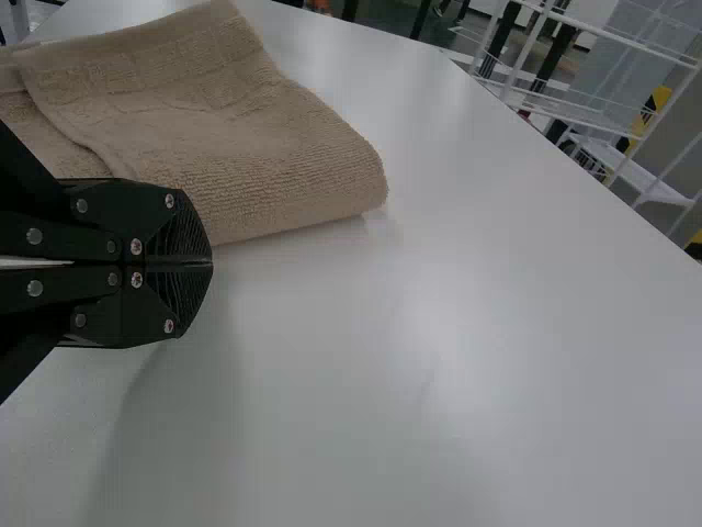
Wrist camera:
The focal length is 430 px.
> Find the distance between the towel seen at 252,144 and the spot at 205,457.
I'd say 18.4 cm.
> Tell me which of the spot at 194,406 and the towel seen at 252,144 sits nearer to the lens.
Should be the spot at 194,406.
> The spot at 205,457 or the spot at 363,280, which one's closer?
The spot at 205,457 is in front.
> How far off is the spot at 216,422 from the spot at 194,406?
It's about 1.1 cm.
